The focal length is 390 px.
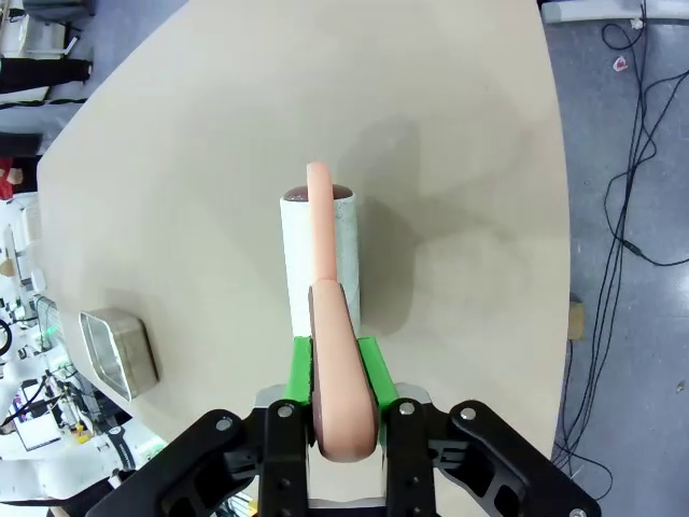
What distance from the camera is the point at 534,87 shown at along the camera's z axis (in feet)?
0.604

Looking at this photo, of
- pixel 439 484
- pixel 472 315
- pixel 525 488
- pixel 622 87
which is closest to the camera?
pixel 525 488

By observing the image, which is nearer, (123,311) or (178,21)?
(178,21)

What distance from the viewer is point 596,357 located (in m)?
0.905

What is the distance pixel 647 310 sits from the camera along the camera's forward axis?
80.1 centimetres

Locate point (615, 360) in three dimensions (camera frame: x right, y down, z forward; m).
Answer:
(0.736, 0.261, 0.874)

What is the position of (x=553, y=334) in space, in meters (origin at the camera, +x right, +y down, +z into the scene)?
(0.122, 0.041, 0.207)

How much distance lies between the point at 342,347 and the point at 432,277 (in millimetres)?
126

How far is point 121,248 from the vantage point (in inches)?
19.96

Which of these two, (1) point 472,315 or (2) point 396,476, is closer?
(2) point 396,476

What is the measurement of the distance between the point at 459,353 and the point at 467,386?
0.079ft

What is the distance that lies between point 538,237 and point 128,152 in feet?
1.587

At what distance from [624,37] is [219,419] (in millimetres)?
1110

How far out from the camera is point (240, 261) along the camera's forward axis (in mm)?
349

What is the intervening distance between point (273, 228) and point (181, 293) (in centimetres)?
18.1

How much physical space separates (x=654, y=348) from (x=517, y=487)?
107.4 centimetres

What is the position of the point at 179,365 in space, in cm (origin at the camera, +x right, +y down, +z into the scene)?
(-21.8, 13.1, 46.7)

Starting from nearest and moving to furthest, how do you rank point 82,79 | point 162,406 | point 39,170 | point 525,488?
1. point 525,488
2. point 162,406
3. point 39,170
4. point 82,79

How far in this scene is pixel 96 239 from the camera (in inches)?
22.50

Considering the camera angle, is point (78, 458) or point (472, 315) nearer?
point (472, 315)

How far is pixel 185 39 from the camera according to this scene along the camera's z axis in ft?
1.117

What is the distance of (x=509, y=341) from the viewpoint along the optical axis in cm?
22.3

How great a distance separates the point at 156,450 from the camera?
90.3 centimetres
